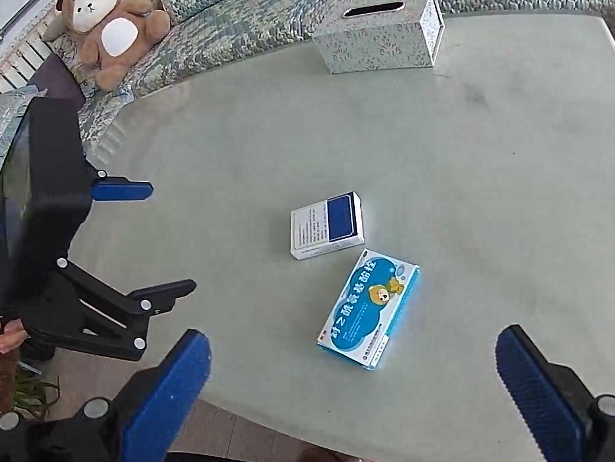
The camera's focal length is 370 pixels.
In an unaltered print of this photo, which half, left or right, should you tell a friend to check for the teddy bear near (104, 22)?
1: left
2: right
1: left
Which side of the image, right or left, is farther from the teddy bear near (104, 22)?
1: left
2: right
2: right
